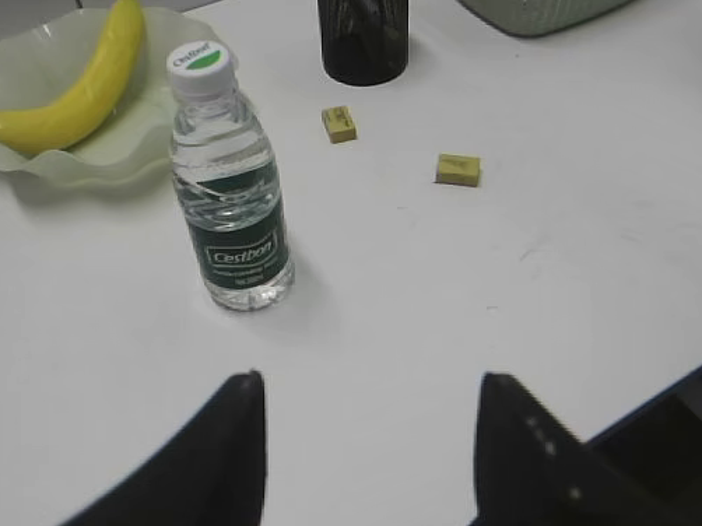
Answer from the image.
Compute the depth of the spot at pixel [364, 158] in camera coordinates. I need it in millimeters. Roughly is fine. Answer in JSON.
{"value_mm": 536}

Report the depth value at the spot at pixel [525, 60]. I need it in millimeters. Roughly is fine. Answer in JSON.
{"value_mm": 614}

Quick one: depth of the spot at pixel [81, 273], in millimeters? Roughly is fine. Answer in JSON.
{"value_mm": 471}

